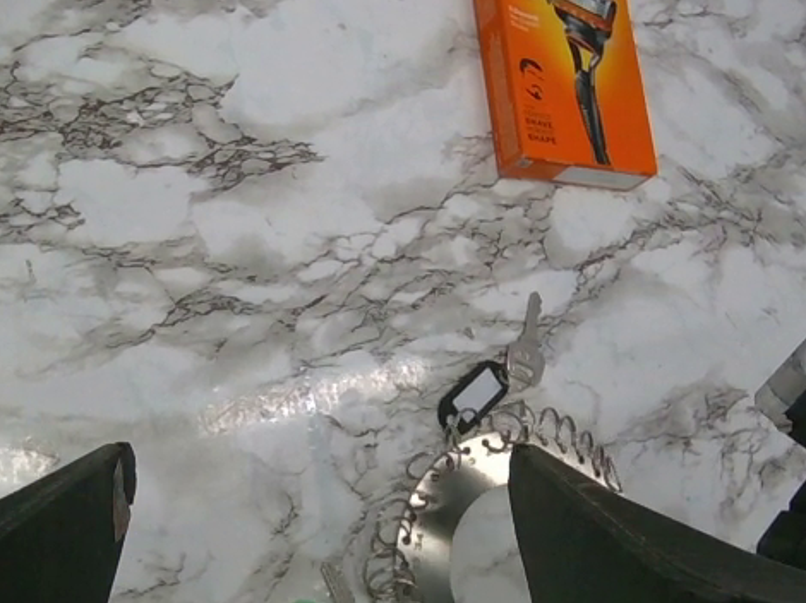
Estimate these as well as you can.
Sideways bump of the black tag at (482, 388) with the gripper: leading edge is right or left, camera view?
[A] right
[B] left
A
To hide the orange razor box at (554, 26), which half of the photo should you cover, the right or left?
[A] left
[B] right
B
